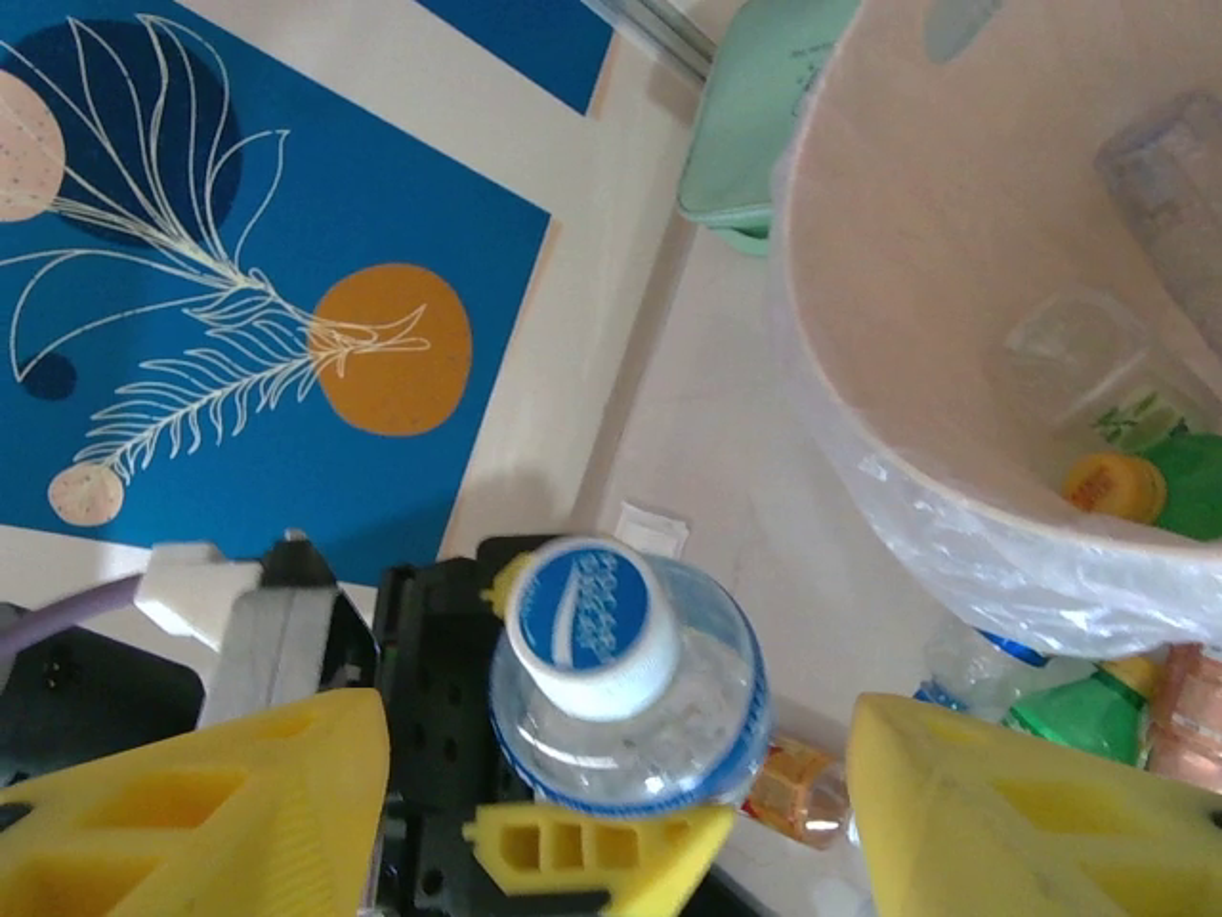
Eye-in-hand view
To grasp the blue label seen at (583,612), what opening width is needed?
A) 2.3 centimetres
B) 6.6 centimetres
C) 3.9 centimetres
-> A
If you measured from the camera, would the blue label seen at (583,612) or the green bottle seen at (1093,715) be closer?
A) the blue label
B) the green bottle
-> A
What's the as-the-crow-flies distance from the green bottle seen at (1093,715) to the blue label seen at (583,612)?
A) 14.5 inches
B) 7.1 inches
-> A
